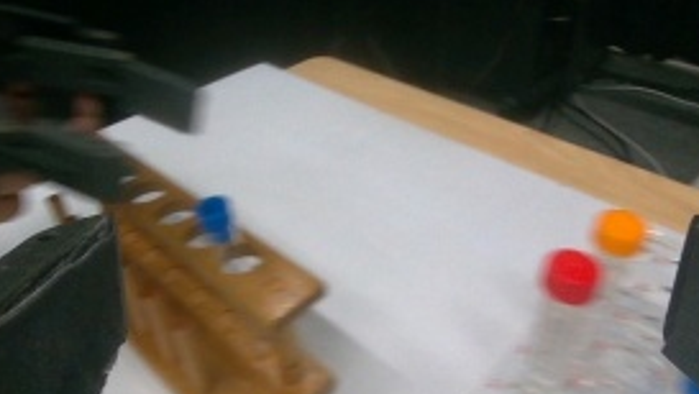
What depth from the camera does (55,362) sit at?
69 millimetres

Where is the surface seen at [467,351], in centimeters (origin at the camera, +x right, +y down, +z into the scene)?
(7.1, 9.4, 33.6)

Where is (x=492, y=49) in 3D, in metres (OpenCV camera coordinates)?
(0.418, -0.429, 1.637)

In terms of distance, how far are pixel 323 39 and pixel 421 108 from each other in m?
1.210

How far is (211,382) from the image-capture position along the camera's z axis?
29.9 cm

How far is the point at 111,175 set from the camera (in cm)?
20.5

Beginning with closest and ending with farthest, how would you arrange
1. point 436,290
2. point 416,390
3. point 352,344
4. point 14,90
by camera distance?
1. point 14,90
2. point 416,390
3. point 352,344
4. point 436,290

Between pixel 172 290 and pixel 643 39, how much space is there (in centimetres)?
217.5

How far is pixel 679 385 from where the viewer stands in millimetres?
234

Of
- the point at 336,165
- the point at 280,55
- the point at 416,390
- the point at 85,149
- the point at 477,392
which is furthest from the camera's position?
the point at 280,55

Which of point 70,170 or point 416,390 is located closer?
point 70,170

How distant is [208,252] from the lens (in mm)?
289

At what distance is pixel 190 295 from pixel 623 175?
391 mm

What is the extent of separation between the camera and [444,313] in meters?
0.360

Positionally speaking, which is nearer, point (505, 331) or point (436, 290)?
point (505, 331)

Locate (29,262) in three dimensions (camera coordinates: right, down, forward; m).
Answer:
(-0.042, 0.009, 0.071)

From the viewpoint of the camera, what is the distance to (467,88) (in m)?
1.718

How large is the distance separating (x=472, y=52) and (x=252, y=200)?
53.25 inches

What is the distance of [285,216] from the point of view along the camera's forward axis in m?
0.449

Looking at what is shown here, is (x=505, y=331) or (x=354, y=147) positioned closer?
(x=505, y=331)

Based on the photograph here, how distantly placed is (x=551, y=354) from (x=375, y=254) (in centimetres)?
17.7

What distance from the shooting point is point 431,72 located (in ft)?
5.639

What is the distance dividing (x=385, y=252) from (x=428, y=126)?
22.4cm
